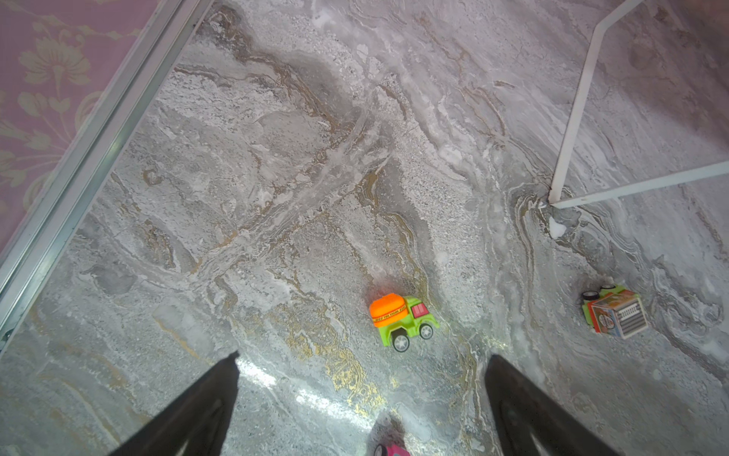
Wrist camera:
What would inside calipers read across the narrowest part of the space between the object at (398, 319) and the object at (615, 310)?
151 millimetres
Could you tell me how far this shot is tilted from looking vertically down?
10°
